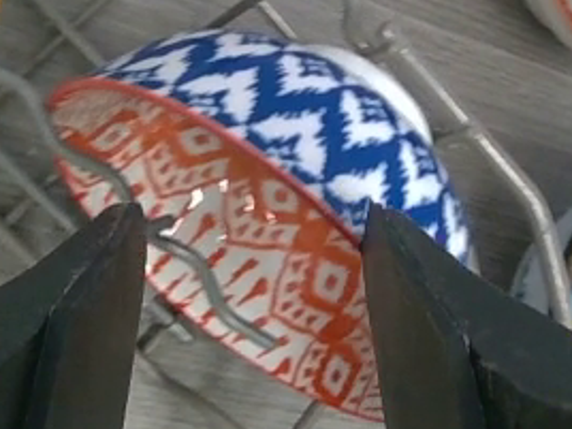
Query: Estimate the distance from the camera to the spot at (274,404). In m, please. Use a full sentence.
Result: The photo places the spot at (274,404) at a depth of 0.284 m.
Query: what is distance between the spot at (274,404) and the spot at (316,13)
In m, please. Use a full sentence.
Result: The Euclidean distance from the spot at (274,404) to the spot at (316,13) measures 0.136 m.
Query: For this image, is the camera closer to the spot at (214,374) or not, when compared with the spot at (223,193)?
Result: no
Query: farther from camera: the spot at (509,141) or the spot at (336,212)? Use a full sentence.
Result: Of the spot at (509,141) and the spot at (336,212), the more remote from the camera is the spot at (509,141).
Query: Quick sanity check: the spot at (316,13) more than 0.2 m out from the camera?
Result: yes
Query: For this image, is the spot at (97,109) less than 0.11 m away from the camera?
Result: no
